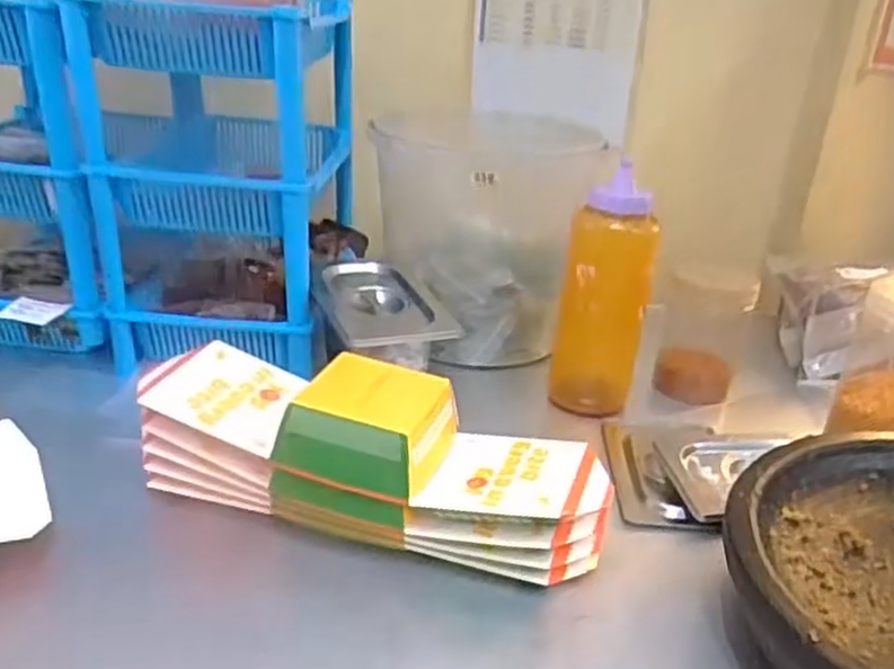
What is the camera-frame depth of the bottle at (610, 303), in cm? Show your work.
Opposite edges: (628, 160), (586, 417)
Actual size across the line of sight ≈ 24.9 cm
Size in the image = √((628 − 586)² + (417 − 160)²) = 260 px
Focal length ≈ 840 px
Depth = focal length × actual size / size in the image = 840 × 24.9 / 260 = 80.4 cm
